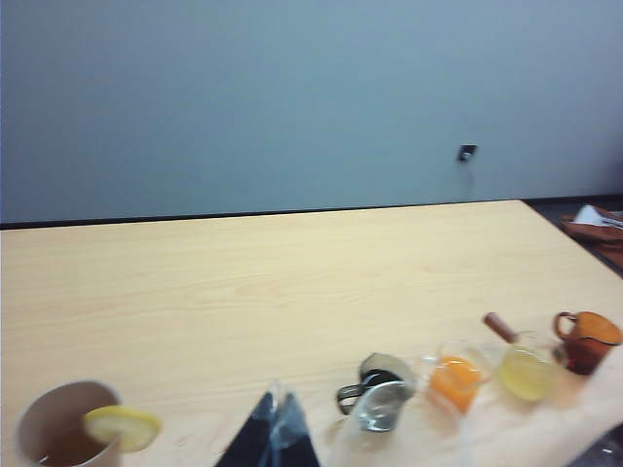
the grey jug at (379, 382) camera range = 45.3 centimeters.
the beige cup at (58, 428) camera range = 36.2 centimeters.
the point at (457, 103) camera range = 212.2 centimeters.
